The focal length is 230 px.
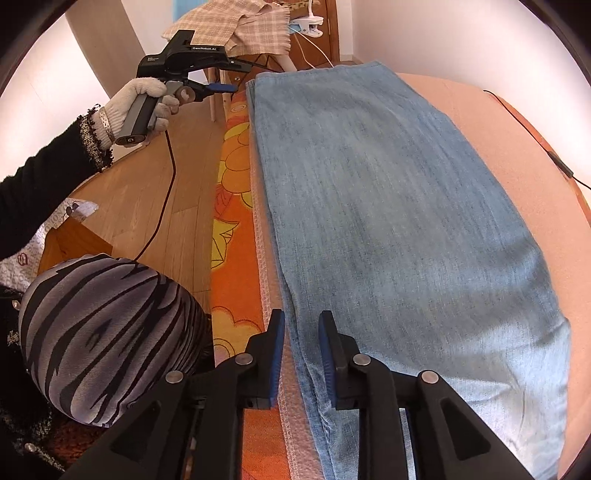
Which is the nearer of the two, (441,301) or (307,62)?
(441,301)

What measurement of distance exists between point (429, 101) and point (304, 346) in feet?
1.14

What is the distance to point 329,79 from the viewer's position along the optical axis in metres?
0.27

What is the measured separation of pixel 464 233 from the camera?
0.14m

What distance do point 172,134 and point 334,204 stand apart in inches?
51.30

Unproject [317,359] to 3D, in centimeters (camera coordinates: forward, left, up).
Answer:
(12.4, -1.2, -6.1)

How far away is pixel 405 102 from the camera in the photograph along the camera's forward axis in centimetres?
21.8

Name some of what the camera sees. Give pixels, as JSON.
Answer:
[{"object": "peach bed cover", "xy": [517, 147]}, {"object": "black cable", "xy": [559, 164]}]

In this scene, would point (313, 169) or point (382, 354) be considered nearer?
point (382, 354)

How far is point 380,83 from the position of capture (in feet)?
0.82

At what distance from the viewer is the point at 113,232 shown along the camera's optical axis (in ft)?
2.62

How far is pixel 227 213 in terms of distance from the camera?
187 mm

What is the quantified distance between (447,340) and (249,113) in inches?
12.79

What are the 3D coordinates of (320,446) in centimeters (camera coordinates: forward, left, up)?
(9.9, -1.4, -11.3)

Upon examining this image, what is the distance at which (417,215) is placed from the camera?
0.507 feet

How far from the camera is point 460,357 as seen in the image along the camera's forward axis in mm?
105

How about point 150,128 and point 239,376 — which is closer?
point 239,376
